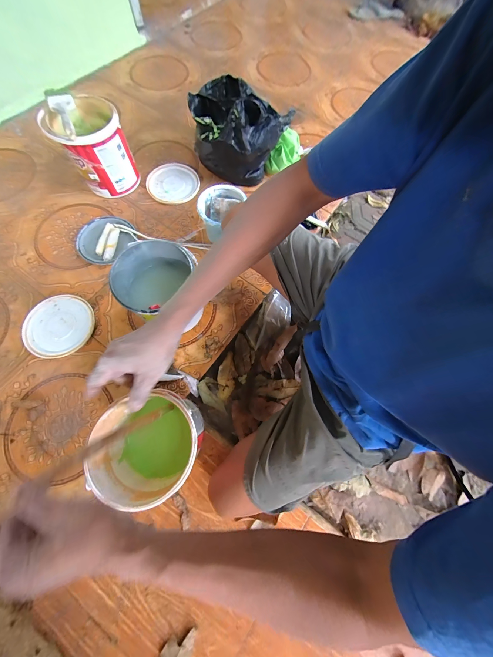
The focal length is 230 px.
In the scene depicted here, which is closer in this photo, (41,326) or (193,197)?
(41,326)

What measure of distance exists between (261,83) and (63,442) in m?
1.527

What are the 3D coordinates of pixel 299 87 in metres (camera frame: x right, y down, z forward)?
(0.242, -1.110, 1.041)

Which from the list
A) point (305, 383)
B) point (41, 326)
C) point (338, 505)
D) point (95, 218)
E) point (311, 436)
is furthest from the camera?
point (95, 218)

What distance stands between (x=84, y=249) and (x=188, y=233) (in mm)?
318

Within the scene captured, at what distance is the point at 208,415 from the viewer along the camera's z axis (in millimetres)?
591

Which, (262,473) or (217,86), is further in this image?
(217,86)

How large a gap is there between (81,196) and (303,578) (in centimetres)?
107.9

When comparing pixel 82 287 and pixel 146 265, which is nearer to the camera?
pixel 146 265

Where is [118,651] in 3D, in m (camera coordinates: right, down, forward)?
(-0.251, 0.635, 0.445)

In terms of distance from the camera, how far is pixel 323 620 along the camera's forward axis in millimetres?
180

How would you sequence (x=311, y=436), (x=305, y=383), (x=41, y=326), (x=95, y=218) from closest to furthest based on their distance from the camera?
(x=311, y=436) < (x=305, y=383) < (x=41, y=326) < (x=95, y=218)

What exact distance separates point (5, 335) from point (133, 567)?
2.393ft

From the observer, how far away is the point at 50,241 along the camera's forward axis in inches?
28.35

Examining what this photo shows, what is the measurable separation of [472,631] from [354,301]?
0.300 m

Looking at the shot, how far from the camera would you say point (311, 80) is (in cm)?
107.2

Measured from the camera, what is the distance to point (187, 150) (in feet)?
2.887

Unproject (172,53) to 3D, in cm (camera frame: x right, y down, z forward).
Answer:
(-36.0, -133.5, 110.0)

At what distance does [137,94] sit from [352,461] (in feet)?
4.927

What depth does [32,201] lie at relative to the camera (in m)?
0.767

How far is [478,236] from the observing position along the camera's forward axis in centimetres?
18.2

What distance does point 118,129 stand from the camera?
2.150ft

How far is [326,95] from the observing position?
1029 millimetres
